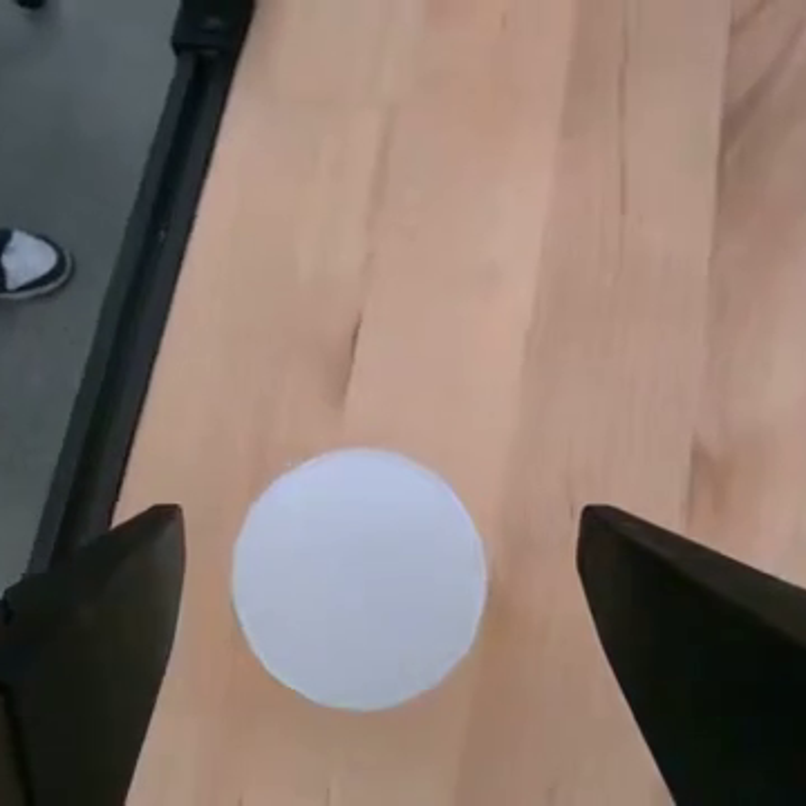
(1) To crop the black frame rail at (115, 383) out of this picture while leaving the white cap at (357, 576) in, which edge, left or right, should the crop come from?
Solution: Left.
(2) Applying a synthetic depth-of-field filter focused right near the lens, which would lose more detail, the white cap at (357, 576) or the black frame rail at (115, 383)?
Solution: The black frame rail.
(3) Would pushing the black frame rail at (115, 383) away from the white cap at (357, 576) send it rightward in this image?
Solution: No.
(4) Suppose the photo is turned upside down. Does the white cap at (357, 576) end up nearer the bottom than the black frame rail at (115, 383)?
Solution: No.
(5) If paint floods the photo upward from the bottom, does the white cap at (357, 576) stay clear of it longer than the black frame rail at (115, 383)?
Solution: No.
